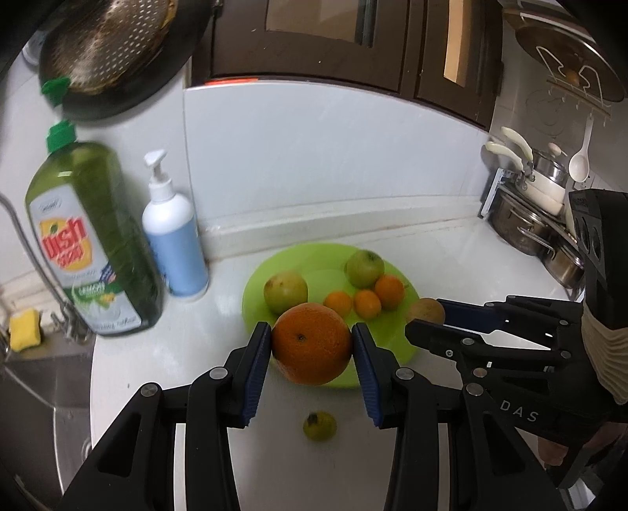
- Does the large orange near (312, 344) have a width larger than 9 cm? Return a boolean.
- false
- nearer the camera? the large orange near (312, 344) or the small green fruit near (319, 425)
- the large orange
